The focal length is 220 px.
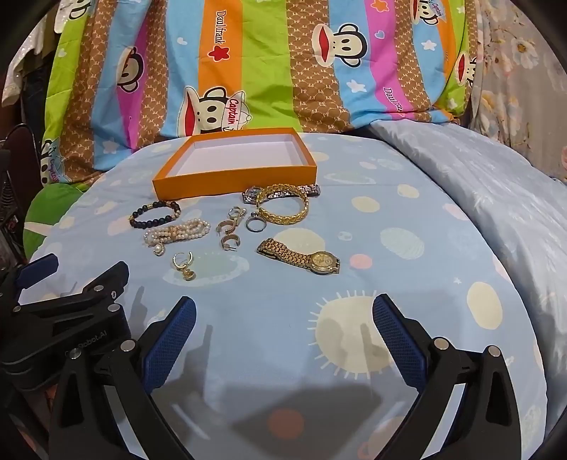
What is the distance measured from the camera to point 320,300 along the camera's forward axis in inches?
6.04

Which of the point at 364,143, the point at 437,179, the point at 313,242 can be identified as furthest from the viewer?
the point at 364,143

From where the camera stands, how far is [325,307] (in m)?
0.15

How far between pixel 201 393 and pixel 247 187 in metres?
0.22

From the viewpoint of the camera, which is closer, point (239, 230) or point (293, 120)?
point (239, 230)

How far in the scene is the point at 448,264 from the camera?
0.573 feet

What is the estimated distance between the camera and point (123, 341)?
63 mm

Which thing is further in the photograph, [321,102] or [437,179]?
[321,102]

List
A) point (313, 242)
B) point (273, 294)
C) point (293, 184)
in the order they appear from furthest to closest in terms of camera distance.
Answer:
point (293, 184) > point (313, 242) > point (273, 294)

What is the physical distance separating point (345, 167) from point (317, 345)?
0.914ft

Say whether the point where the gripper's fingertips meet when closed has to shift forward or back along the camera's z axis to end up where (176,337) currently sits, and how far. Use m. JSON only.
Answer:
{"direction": "back", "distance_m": 0.045}

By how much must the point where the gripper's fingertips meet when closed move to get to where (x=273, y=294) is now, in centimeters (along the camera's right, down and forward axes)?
(-1.0, 0.5, 2.8)

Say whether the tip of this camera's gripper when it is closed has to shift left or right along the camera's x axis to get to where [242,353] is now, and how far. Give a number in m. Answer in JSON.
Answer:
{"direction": "left", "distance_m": 0.028}

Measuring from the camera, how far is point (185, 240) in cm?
20.2

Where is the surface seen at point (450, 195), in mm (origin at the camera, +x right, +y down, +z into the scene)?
(265, -69, 274)

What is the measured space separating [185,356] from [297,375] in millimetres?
73

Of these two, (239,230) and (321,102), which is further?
(321,102)

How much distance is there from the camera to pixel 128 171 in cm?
34.7

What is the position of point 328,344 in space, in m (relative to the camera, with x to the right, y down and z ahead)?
(0.028, 0.069, 0.129)

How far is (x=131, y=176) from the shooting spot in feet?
1.07

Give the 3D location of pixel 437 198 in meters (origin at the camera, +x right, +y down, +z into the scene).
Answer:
(0.228, -0.059, 0.267)

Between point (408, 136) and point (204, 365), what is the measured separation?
1.754 ft

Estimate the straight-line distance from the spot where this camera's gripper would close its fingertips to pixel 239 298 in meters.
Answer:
0.04

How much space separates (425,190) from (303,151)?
19.8cm

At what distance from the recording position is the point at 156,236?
19.1 cm

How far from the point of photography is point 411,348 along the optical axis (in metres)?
0.07

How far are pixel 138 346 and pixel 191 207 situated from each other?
20.4 centimetres
